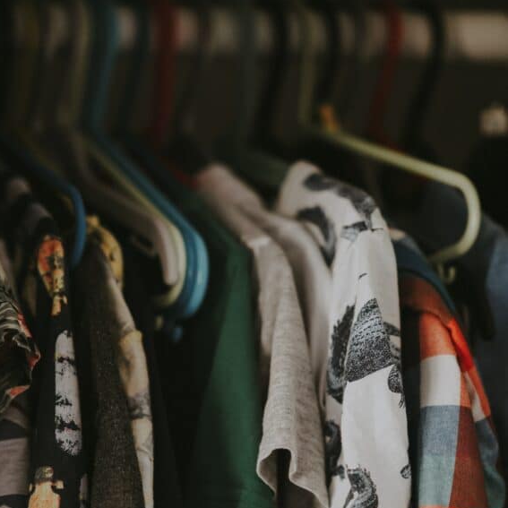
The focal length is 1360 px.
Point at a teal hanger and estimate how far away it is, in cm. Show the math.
Pixel: (135, 174)
Opposite edges: (94, 3), (196, 311)
Size in pixels = sqrt((196 - 94)^2 + (311 - 3)^2) = 324 px
Real size ≈ 22.5 cm
Depth = focal length * real size / size in pixels = 1360 * 22.5 / 324 = 94.4 cm
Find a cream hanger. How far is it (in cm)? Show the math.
Pixel: (123, 185)
Opposite edges: (73, 0), (172, 300)
Size in pixels = sqrt((172 - 73)^2 + (300 - 0)^2) = 316 px
Real size ≈ 21.2 cm
Depth = focal length * real size / size in pixels = 1360 * 21.2 / 316 = 91.2 cm
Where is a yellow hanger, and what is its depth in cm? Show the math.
Pixel: (422, 173)
Opposite edges: (314, 124), (475, 236)
Size in pixels = sqrt((475 - 314)^2 + (236 - 124)^2) = 196 px
Real size ≈ 12.9 cm
Depth = focal length * real size / size in pixels = 1360 * 12.9 / 196 = 89.5 cm
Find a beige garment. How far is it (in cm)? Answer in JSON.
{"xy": [129, 365], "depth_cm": 82.2}
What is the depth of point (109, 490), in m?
0.759
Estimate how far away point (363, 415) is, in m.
0.779
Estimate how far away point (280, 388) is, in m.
0.801
